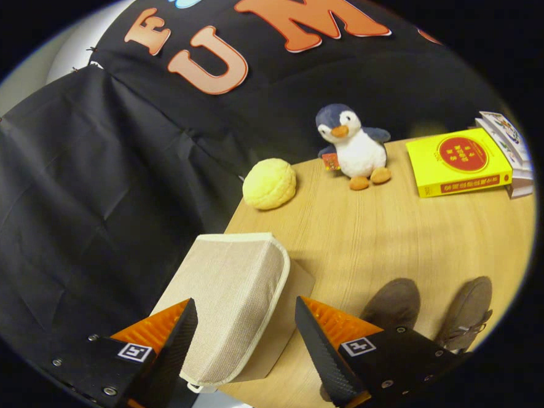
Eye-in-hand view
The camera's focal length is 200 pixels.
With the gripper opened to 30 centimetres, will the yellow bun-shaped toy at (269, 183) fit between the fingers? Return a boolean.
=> True
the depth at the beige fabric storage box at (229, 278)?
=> The camera is 26.8 centimetres from the beige fabric storage box at (229, 278).
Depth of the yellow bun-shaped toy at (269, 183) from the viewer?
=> Around 52.9 centimetres.
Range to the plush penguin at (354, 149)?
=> Roughly 38.6 centimetres from the viewpoint.
